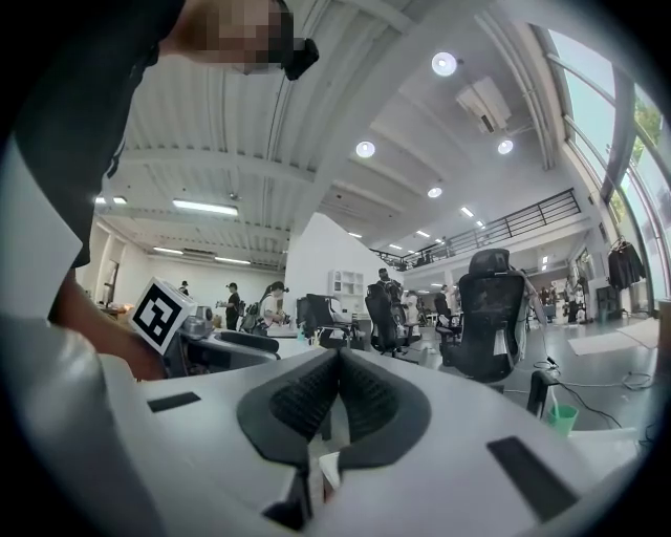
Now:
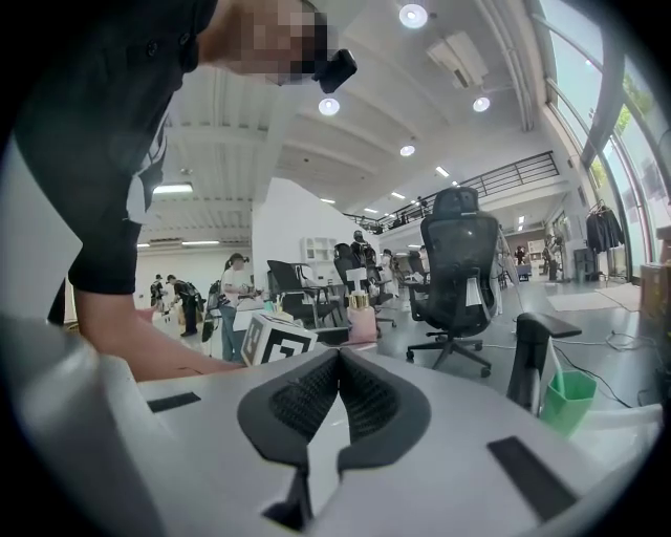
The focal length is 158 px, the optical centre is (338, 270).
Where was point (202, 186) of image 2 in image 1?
[246, 211]
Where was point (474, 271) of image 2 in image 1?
[502, 324]
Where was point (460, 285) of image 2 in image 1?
[489, 337]
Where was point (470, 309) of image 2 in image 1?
[496, 358]
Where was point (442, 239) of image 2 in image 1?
[476, 295]
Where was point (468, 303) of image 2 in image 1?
[495, 353]
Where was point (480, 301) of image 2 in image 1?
[506, 351]
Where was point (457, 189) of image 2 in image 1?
[490, 249]
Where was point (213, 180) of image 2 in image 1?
[257, 208]
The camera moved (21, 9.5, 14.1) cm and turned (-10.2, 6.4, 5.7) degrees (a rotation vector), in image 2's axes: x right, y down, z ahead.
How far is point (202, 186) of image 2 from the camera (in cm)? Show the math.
Same point in image 1: (246, 211)
Lens distortion: too large to triangulate
Estimated depth ≈ 188.0 cm
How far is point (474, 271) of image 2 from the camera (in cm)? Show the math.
Same point in image 1: (502, 324)
Lens distortion: too large to triangulate
Estimated depth ≈ 75.6 cm
